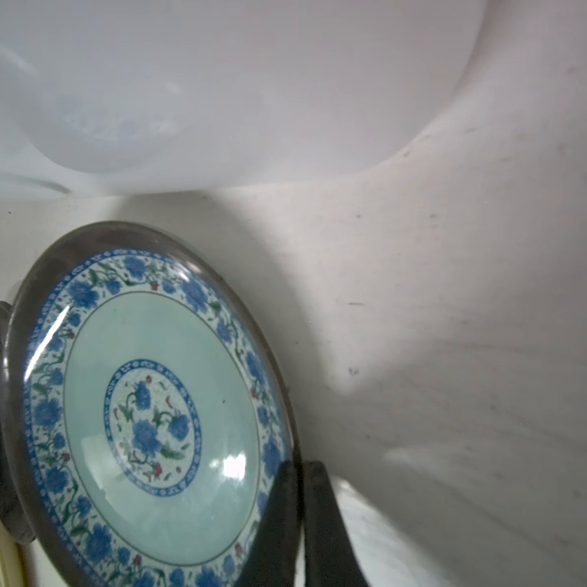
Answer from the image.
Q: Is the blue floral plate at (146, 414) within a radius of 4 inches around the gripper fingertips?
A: Yes
